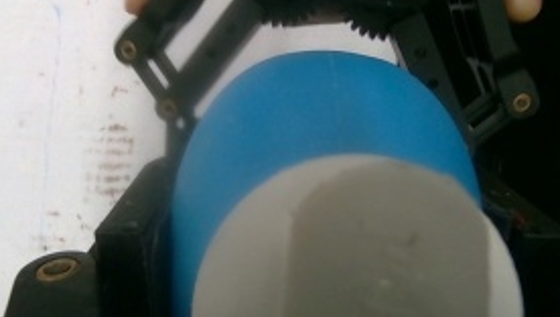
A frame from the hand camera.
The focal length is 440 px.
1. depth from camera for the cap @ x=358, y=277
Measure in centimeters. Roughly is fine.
5 cm
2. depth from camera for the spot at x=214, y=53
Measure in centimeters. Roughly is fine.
15 cm
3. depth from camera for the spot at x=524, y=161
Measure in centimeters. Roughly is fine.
45 cm
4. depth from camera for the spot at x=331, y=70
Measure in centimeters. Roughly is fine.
8 cm
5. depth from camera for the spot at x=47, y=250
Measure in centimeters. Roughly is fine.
38 cm
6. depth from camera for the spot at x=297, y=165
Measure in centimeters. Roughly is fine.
6 cm
